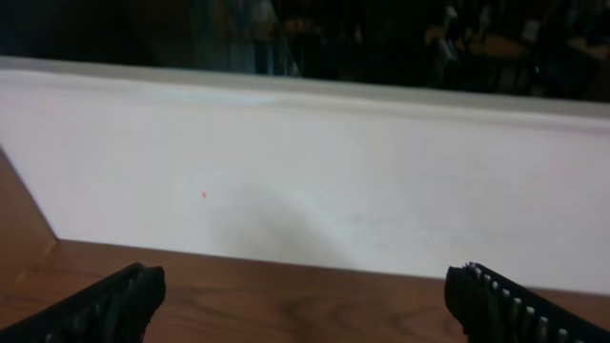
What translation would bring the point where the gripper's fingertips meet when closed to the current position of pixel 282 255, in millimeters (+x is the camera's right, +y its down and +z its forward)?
(-51, 142, 552)

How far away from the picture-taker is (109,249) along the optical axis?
0.663 metres

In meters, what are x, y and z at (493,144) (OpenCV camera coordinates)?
(0.276, -0.041, 0.457)

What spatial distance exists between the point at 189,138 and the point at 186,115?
1.58 inches

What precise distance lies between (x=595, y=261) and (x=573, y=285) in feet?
0.246

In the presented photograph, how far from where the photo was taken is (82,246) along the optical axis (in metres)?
0.664

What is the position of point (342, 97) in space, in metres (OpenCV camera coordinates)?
(0.050, -0.105, 0.441)

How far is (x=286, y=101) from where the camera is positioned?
0.444 metres

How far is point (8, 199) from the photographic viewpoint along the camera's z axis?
0.557 m

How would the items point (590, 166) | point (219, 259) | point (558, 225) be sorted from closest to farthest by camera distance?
point (590, 166) < point (558, 225) < point (219, 259)

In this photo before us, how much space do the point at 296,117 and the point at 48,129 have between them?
1.357ft

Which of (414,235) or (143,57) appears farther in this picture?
(414,235)

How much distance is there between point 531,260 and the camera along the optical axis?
59.5 centimetres

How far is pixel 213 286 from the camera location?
604 millimetres

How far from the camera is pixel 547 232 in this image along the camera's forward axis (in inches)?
21.63

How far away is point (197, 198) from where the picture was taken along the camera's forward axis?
1.872 feet

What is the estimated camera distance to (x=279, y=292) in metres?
0.601

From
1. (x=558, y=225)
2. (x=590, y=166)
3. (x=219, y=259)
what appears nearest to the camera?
(x=590, y=166)

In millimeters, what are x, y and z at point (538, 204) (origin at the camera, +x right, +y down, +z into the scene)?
(388, 55, 514)

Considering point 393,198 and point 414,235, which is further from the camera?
point 414,235

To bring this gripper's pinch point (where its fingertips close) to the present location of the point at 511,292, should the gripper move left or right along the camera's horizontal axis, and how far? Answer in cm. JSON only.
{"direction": "right", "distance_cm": 5.0}

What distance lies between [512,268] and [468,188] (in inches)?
9.63

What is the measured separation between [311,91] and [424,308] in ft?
1.503

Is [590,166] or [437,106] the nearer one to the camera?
[437,106]

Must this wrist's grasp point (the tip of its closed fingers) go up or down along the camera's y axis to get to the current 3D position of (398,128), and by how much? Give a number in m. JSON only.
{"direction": "up", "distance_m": 0.098}

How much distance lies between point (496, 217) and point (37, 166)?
2.702 ft

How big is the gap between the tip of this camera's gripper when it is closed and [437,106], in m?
0.406
